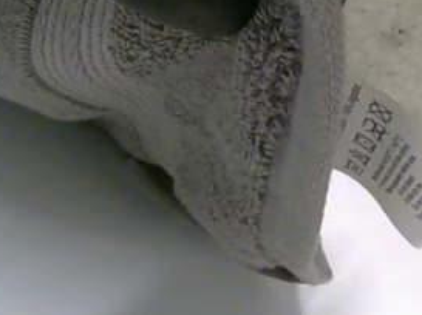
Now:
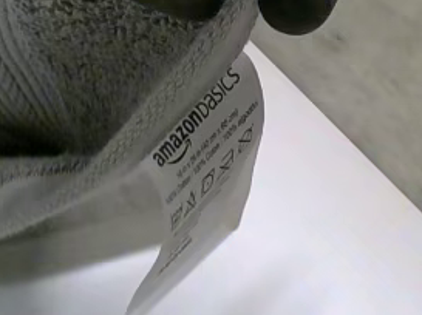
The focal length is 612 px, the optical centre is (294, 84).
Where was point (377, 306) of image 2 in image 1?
out of view
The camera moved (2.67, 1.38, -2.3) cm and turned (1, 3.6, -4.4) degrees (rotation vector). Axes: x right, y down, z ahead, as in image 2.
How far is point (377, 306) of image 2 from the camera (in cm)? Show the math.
In image 1: out of view, so can't triangulate
Estimated depth: about 46.4 cm
